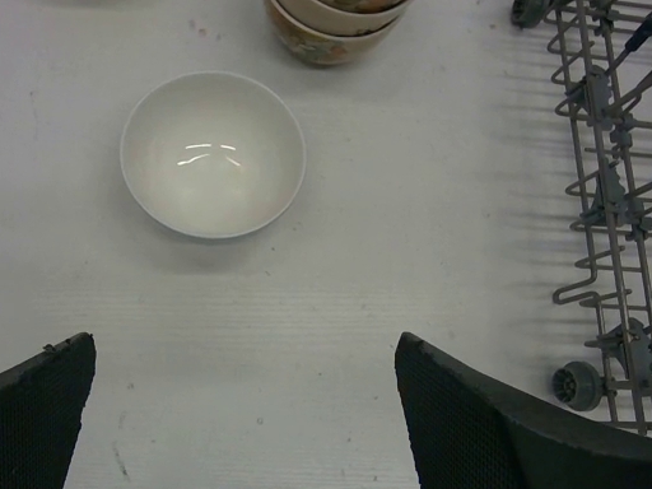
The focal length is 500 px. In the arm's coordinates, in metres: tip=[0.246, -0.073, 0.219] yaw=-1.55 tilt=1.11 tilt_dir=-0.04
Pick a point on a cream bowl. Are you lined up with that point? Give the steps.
Cream bowl: pixel (302, 5)
Going straight down, the gripper lands at: (215, 398)
Offset right in the image ≈ 0.049 m
Offset up in the image ≈ 0.254 m
Image right, in the arm's axes = (cos(yaw), sin(yaw)) = (cos(-1.55), sin(-1.55)) = (0.021, -1.000)
Image up, in the arm's axes = (-sin(yaw), cos(yaw)) = (1.000, 0.021)
Move = offset right × image right + offset up × image up = 0.049 × (0.021, -1.000) + 0.254 × (1.000, 0.021) = (0.255, -0.044) m
Target = tip + move = (0.246, -0.073) + (0.255, -0.044) = (0.501, -0.117) m
Distance to move = √(0.255² + (-0.044)²) = 0.259 m
Lined up (within 0.02 m)? 0.259 ≥ 0.02, so no
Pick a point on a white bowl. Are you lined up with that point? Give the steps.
White bowl: pixel (212, 145)
Going straight down, the gripper lands at: (215, 398)
Offset right in the image ≈ -0.007 m
Offset up in the image ≈ 0.187 m
Image right, in the arm's axes = (cos(yaw), sin(yaw)) = (cos(-1.55), sin(-1.55)) = (0.021, -1.000)
Image up, in the arm's axes = (-sin(yaw), cos(yaw)) = (1.000, 0.021)
Move = offset right × image right + offset up × image up = -0.007 × (0.021, -1.000) + 0.187 × (1.000, 0.021) = (0.187, 0.011) m
Target = tip + move = (0.246, -0.073) + (0.187, 0.011) = (0.433, -0.062) m
Distance to move = √(0.187² + 0.011²) = 0.187 m
Lined up (within 0.02 m)? 0.187 ≥ 0.02, so no
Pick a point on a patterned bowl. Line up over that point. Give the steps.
Patterned bowl: pixel (316, 47)
Going straight down, the gripper lands at: (215, 398)
Offset right in the image ≈ 0.066 m
Offset up in the image ≈ 0.251 m
Image right, in the arm's axes = (cos(yaw), sin(yaw)) = (cos(-1.55), sin(-1.55)) = (0.021, -1.000)
Image up, in the arm's axes = (-sin(yaw), cos(yaw)) = (1.000, 0.021)
Move = offset right × image right + offset up × image up = 0.066 × (0.021, -1.000) + 0.251 × (1.000, 0.021) = (0.252, -0.061) m
Target = tip + move = (0.246, -0.073) + (0.252, -0.061) = (0.498, -0.134) m
Distance to move = √(0.252² + (-0.061)²) = 0.259 m
Lined up before the move (within 0.02 m)? 0.259 ≥ 0.02, so no
